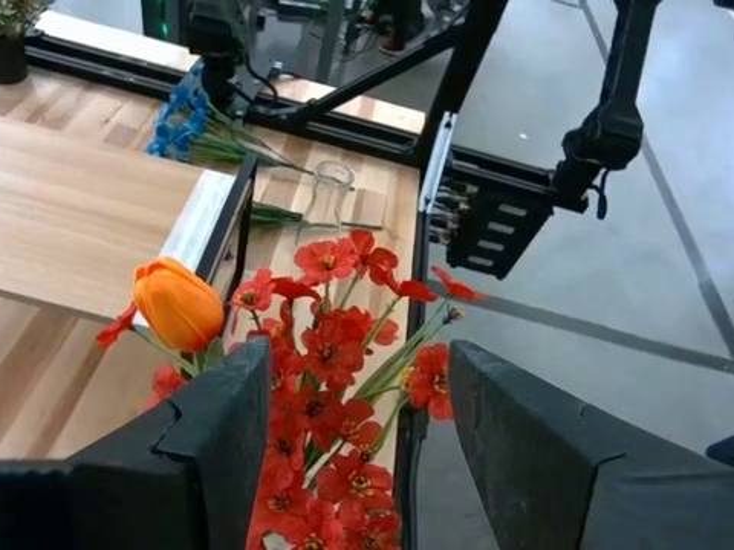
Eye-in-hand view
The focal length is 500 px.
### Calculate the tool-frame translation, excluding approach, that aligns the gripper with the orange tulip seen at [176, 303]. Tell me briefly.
It's 72 mm to the left and 26 mm down.

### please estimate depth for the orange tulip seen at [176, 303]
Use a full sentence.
Measured from the camera, the orange tulip seen at [176, 303] is 209 mm away.

